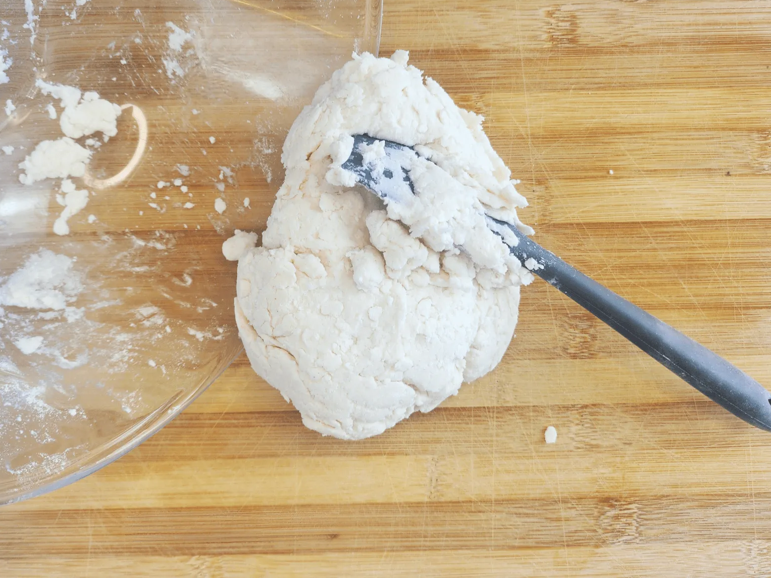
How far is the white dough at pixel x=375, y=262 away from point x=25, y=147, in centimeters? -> 17.8 cm
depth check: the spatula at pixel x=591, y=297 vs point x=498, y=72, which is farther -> point x=498, y=72
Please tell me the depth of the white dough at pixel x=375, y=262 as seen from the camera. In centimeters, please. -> 30.3 cm
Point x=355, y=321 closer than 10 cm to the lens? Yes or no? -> no
